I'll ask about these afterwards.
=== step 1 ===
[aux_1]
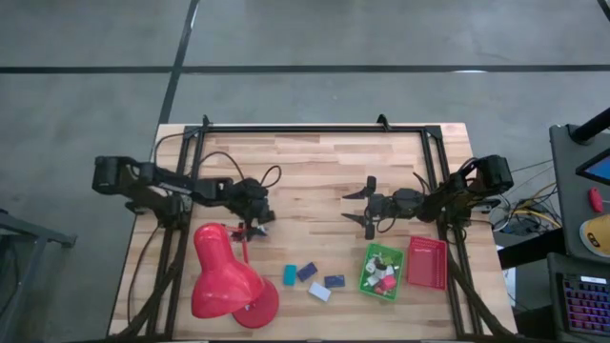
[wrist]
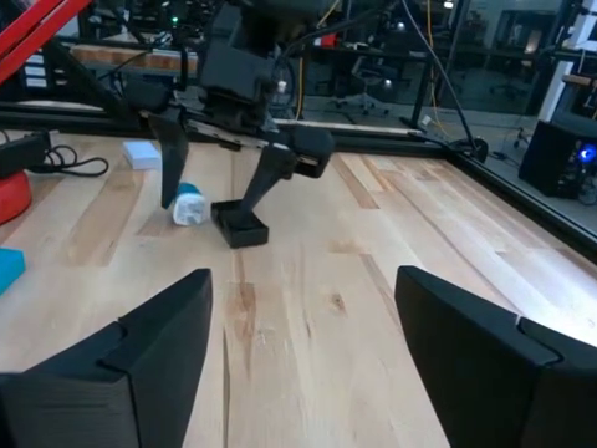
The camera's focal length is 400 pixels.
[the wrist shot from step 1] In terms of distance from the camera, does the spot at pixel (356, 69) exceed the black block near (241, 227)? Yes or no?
Yes.
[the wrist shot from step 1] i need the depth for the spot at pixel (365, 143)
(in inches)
25.4 inches.
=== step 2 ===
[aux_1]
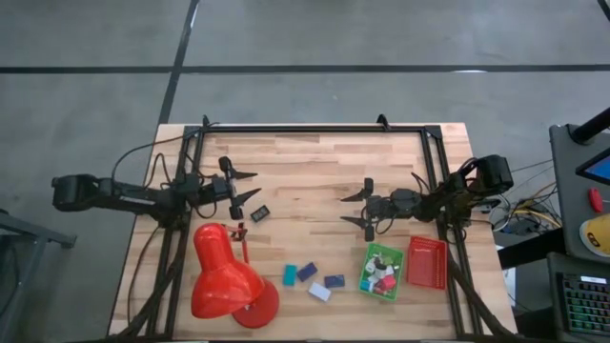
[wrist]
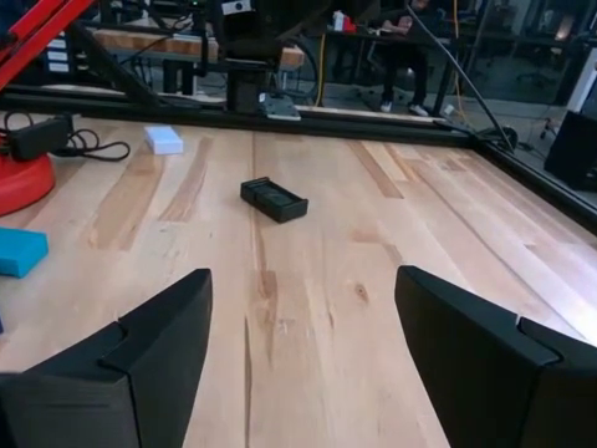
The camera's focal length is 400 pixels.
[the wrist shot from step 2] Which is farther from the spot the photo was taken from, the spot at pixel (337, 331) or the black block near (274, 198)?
The black block near (274, 198).
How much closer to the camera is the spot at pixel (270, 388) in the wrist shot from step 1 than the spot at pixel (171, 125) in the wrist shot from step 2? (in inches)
13.8 inches.
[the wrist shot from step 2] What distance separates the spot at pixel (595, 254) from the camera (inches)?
15.6 inches.
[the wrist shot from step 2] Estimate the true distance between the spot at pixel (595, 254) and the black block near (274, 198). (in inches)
12.1 inches.
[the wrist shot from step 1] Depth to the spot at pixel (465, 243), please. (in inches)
16.4 inches.
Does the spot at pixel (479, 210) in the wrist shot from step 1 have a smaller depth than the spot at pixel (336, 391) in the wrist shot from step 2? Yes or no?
No.
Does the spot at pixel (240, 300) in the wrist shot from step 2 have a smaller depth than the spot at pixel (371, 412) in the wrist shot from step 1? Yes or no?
No.
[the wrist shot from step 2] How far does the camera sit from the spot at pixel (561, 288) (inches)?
13.2 inches.
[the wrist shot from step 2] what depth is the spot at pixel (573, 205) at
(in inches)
18.3 inches.
